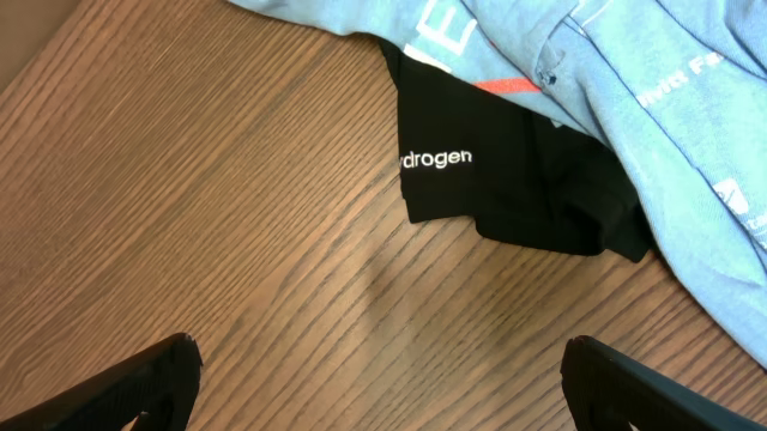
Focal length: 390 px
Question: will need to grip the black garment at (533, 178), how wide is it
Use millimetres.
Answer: 70 mm

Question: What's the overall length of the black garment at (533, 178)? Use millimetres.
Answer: 147 mm

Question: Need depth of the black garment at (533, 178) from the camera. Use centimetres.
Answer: 21.2 cm

